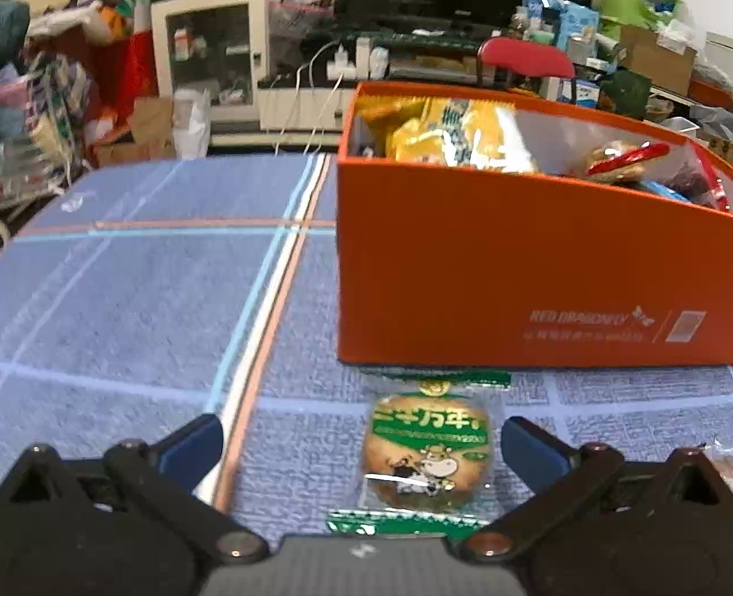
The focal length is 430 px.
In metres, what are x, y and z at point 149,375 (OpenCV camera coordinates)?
(-0.112, 0.039, 0.198)

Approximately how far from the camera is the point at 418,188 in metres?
0.148

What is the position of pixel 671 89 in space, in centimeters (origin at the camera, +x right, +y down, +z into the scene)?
(117.8, -82.4, 119.6)

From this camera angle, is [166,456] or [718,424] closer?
[166,456]

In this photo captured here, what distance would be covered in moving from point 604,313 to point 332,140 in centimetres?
136.5

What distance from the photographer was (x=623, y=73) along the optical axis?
1.115m

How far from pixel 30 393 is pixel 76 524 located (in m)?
0.188

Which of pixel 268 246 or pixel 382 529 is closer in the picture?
pixel 382 529

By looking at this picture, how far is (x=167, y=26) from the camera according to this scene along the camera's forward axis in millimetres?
1278

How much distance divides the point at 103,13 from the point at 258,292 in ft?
5.150

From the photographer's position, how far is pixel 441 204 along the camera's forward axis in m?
0.152

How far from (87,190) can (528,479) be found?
480mm

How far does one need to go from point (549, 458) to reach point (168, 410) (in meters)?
0.164

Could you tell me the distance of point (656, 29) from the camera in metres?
1.101

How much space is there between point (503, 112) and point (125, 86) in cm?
165.9

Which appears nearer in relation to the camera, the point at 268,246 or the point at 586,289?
the point at 586,289

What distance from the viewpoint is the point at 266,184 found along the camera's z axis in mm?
373

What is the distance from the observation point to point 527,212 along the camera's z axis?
0.493 feet

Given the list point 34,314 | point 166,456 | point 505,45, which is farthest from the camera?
point 505,45

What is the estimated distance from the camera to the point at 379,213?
0.156 metres

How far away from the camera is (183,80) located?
57.23 inches

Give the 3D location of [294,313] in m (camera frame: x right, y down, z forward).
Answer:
(-0.040, 0.009, 0.237)

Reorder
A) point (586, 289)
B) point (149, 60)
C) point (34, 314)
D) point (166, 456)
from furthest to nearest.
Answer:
1. point (149, 60)
2. point (34, 314)
3. point (586, 289)
4. point (166, 456)
